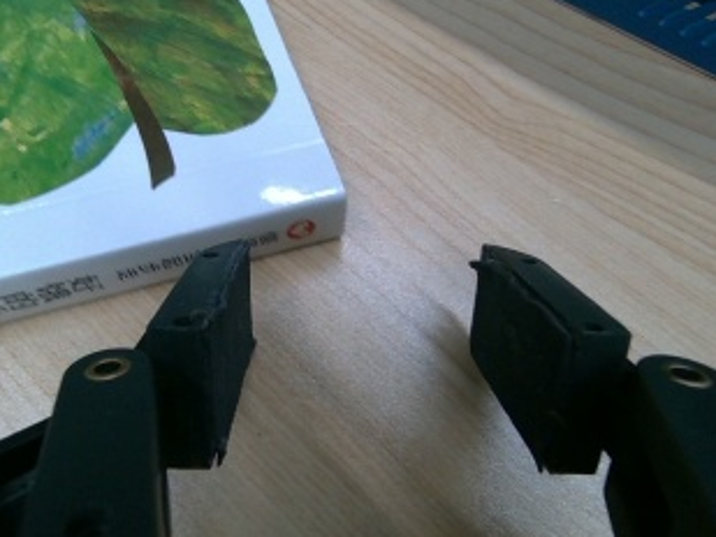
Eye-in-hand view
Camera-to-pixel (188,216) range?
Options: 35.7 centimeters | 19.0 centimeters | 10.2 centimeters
10.2 centimeters
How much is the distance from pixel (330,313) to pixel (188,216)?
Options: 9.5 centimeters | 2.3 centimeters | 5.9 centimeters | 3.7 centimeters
3.7 centimeters
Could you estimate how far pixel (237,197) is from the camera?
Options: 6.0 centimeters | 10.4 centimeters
10.4 centimeters
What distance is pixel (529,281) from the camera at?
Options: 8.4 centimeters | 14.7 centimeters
8.4 centimeters
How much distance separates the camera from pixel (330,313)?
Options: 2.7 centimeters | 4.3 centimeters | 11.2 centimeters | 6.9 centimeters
11.2 centimeters
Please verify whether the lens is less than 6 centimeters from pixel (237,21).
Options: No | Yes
No
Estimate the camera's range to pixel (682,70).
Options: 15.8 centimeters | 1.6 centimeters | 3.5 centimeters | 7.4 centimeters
15.8 centimeters
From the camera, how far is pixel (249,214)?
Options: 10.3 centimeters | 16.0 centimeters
10.3 centimeters
